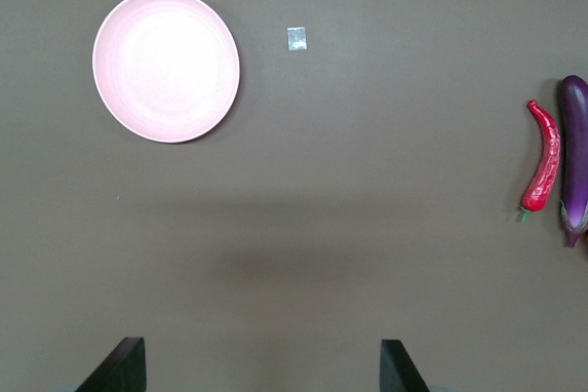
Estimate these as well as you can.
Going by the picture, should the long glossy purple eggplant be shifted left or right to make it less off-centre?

Left.

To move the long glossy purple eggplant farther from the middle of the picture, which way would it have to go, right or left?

Right.

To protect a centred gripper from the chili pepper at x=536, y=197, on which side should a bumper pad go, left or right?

Right.

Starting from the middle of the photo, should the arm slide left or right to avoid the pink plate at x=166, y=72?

Right.

